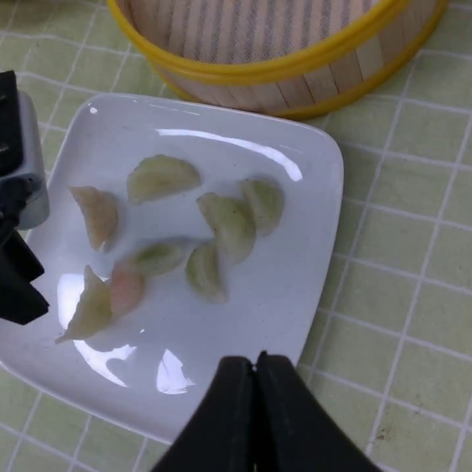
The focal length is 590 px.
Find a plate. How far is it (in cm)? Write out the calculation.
Pixel: (132, 374)
Edges: (115, 422), (234, 110)
Apparent size = √((234 − 115)² + (422 − 110)²) = 334 px
Physical size ≈ 23.8 cm
Distance from the camera = focal length × physical size ÷ apparent size = 590 × 23.8 ÷ 334 = 42.0 cm
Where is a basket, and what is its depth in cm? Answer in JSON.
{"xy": [217, 50], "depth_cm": 45.3}
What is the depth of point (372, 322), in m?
0.388
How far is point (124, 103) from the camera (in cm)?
47.3
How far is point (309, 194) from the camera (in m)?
0.415
